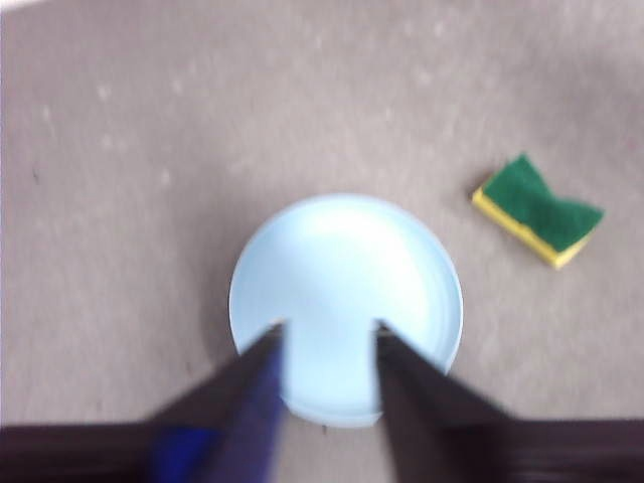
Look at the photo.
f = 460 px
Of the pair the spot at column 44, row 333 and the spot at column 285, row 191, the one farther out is the spot at column 285, row 191.
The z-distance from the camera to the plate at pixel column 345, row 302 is 41 cm.
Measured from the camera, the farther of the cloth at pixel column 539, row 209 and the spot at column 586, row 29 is the spot at column 586, row 29.
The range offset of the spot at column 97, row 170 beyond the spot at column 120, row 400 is 11 cm.
